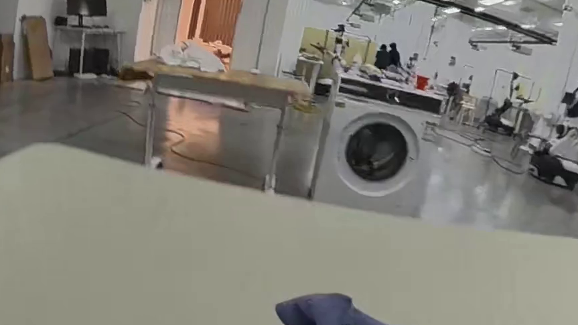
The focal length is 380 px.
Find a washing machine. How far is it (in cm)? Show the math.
Pixel: (372, 165)
Edges: (324, 137), (428, 158)
Apparent size = √((428 - 324)² + (158 - 137)²) = 106 px
Physical size ≈ 60.7 cm
Depth = focal length · physical size / apparent size = 380 · 60.7 / 106 = 217.6 cm
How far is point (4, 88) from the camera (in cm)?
353.0
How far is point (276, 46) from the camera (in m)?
6.642
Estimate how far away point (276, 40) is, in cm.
661.2
